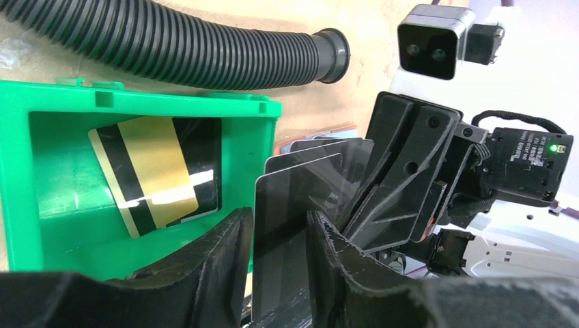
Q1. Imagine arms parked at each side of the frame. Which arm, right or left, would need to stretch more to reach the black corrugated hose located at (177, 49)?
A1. right

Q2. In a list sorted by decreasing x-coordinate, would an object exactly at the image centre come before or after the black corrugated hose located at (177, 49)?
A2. before

